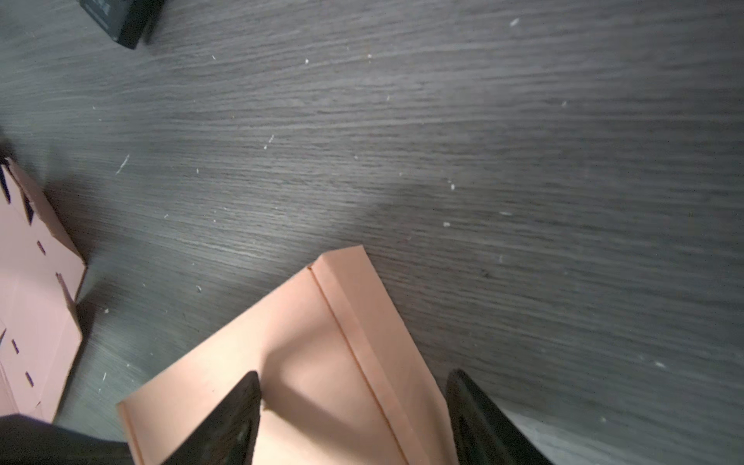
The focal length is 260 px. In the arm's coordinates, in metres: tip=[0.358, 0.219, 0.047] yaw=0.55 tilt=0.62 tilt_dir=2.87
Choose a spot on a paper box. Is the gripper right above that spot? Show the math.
Paper box: pixel (355, 405)
Going straight down, the gripper lands at: (352, 383)
Error right in the picture ~ 0.006 m
Error up in the picture ~ 0.001 m
Picture right, in the arm's axes = (cos(yaw), sin(yaw)) = (cos(0.55), sin(0.55)) = (0.853, 0.523)
Picture up, in the arm's axes = (-sin(yaw), cos(yaw)) = (-0.523, 0.853)
Move = error right * picture right + error up * picture up = 0.006 * (0.853, 0.523) + 0.001 * (-0.523, 0.853) = (0.005, 0.004) m
Goal = tip + move = (0.358, 0.219) + (0.005, 0.004) = (0.363, 0.223) m
Length of the move = sqrt(0.005**2 + 0.004**2) = 0.006 m
Lined up (within 0.02 m)? 0.006 < 0.02, so yes
